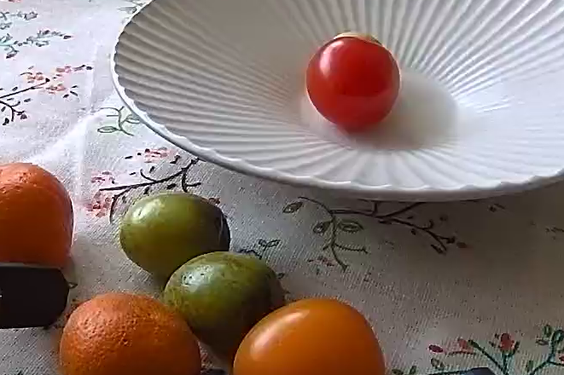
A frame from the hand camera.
If the gripper always grabs whichever remaining object is closest to the camera, would it grab the orange tomato at pixel (309, 362) later than the red tomato at pixel (353, 83)?
no

If the photo were mistakenly rotated 180 degrees and then flipped left-to-right, which side of centre would the white ribbed plate at pixel (522, 34) be on, right or left?
right

Compared with the red tomato at pixel (353, 83), does the orange tomato at pixel (309, 362) need the focus ring turned more toward minimum focus?
yes

